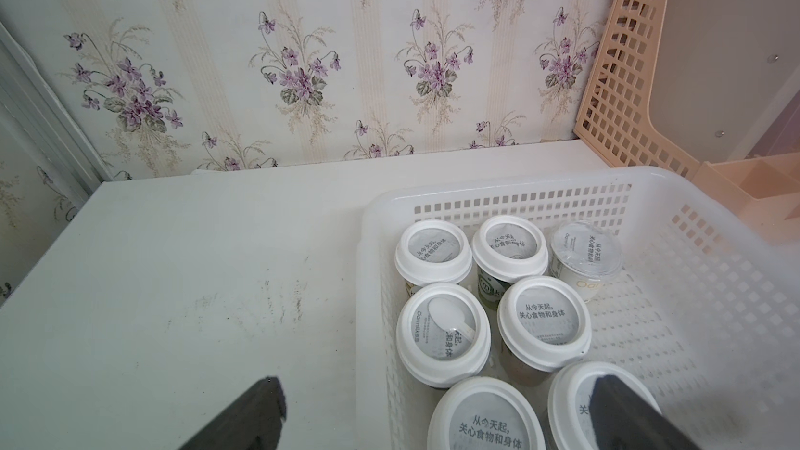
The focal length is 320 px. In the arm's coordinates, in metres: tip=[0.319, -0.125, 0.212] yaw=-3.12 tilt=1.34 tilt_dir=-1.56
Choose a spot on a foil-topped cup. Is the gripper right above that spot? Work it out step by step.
Foil-topped cup: pixel (588, 254)
Going straight down, the gripper lands: below the image
Error right in the image ≈ 0.155 m
Error up in the image ≈ 0.180 m
Image right, in the arm's axes = (cos(yaw), sin(yaw)) = (cos(-3.12), sin(-3.12)) = (-1.000, -0.022)
Image up, in the arm's axes = (-sin(yaw), cos(yaw)) = (0.022, -1.000)
Move = error right · image right + error up · image up = 0.155 · (-1.000, -0.022) + 0.180 · (0.022, -1.000) = (-0.151, -0.183) m
New position = tip + move = (0.319, -0.125) + (-0.151, -0.183) = (0.168, -0.308) m
Distance to move = √((-0.151)² + (-0.183)²) = 0.237 m
Lined up (within 0.02 m)? 0.237 ≥ 0.02, so no
